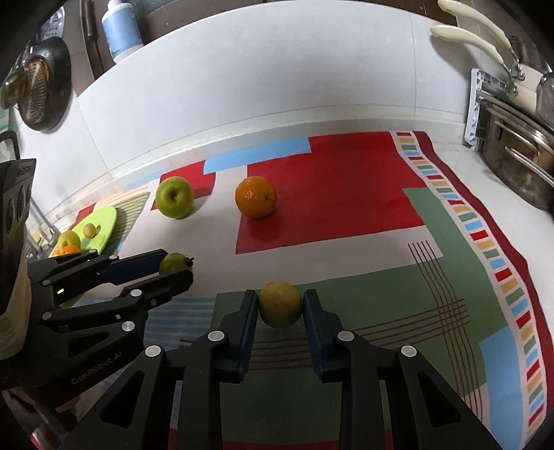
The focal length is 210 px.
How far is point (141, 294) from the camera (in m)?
0.101
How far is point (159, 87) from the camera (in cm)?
23.0
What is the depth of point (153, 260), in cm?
14.7
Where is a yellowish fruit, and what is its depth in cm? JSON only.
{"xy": [279, 305], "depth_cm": 10.7}
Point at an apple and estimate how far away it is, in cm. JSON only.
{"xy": [173, 192], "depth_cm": 21.6}
